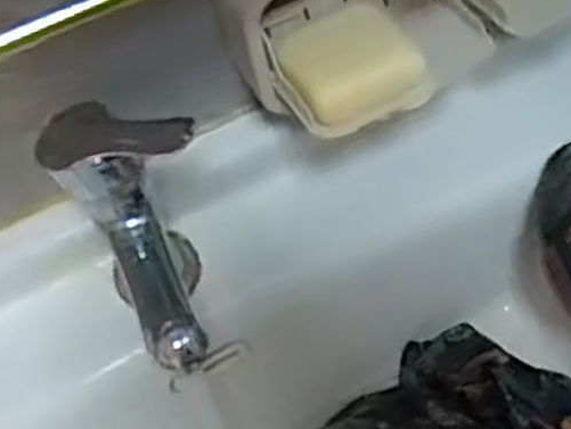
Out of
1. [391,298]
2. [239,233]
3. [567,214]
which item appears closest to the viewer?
[567,214]

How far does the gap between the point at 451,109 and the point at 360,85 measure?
0.706 feet

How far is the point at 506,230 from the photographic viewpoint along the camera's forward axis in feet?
2.210

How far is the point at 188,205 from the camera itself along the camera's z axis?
589 millimetres

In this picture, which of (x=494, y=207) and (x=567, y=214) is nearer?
(x=567, y=214)

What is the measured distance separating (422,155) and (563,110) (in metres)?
0.111

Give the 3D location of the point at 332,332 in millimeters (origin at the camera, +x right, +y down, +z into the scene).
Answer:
(36, 90, 670)

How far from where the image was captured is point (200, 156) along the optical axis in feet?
1.924

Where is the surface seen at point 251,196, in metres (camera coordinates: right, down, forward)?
(-0.023, -0.013, 0.615)

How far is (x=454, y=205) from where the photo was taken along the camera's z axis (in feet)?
2.214

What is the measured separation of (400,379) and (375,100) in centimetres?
28.0

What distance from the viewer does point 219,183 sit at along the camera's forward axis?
0.597 m

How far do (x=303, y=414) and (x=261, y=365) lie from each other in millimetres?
49

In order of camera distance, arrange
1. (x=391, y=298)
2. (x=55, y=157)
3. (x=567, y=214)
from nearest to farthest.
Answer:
(x=55, y=157)
(x=567, y=214)
(x=391, y=298)

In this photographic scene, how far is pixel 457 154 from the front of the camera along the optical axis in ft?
2.190

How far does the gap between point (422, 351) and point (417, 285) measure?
0.168ft

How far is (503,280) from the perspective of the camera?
0.676 metres

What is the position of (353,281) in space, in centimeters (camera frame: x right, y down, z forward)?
(5.3, 5.2, 67.4)

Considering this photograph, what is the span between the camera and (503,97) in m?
0.656

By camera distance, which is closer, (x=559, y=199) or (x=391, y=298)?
(x=559, y=199)

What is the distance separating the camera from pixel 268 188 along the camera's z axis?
0.622 m

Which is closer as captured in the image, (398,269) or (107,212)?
(107,212)

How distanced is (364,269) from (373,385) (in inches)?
3.49
